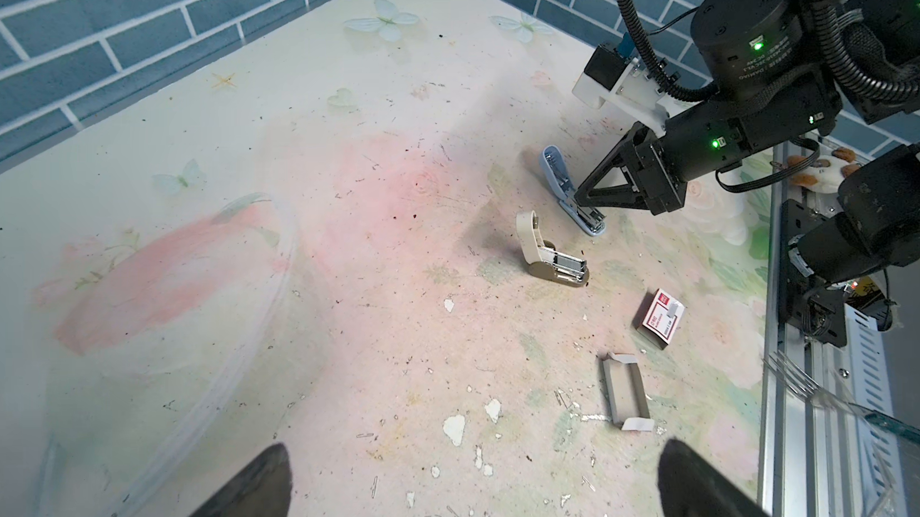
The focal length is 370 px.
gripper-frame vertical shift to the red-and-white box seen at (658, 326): 149 mm down
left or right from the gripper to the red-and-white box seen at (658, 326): right
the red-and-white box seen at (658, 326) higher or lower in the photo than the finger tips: higher
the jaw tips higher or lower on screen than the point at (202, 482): higher
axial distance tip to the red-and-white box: 233 mm
